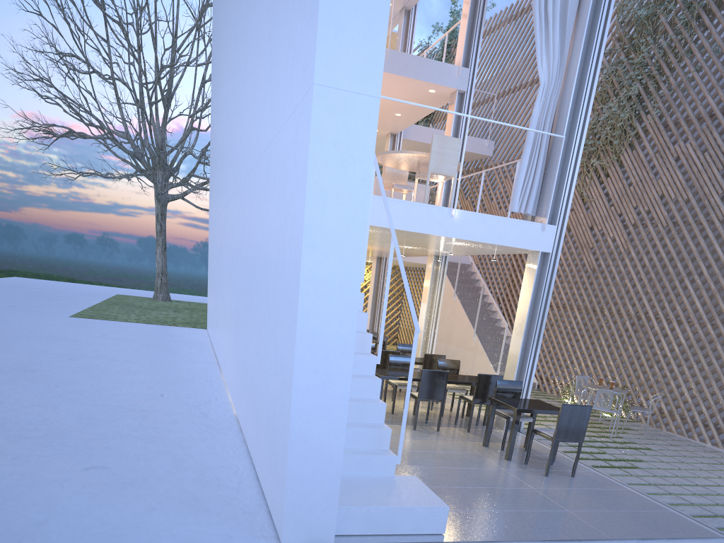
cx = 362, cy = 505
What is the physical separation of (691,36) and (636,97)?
546 millimetres

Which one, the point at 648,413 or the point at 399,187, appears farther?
the point at 648,413

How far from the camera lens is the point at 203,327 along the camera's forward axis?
29.6 ft

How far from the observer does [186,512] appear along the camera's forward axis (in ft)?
7.41

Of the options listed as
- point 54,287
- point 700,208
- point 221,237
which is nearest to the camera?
point 700,208

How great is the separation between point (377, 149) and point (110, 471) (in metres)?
6.90

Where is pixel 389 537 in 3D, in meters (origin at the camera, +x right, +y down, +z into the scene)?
(0.11, 0.12, 2.22)

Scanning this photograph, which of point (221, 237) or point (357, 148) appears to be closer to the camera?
point (357, 148)

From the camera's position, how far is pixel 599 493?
3085 mm

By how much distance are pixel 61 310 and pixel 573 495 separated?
885cm

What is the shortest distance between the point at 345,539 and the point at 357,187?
115cm

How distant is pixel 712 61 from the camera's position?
4645 millimetres

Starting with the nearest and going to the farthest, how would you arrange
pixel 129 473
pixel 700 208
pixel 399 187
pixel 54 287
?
1. pixel 129 473
2. pixel 399 187
3. pixel 700 208
4. pixel 54 287

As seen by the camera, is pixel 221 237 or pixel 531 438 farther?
pixel 221 237

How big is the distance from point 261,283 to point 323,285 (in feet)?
3.22

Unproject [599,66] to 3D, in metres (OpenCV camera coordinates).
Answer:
(1.45, -2.67, 3.54)

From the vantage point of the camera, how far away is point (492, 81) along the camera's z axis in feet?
23.8

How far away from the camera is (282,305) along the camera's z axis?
2061mm

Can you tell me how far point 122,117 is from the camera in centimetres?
1236

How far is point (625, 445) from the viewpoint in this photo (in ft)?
14.1

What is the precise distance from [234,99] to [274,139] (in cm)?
241

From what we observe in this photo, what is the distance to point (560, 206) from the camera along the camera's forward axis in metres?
3.79

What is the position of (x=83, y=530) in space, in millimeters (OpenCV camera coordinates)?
(-963, 87, 2009)
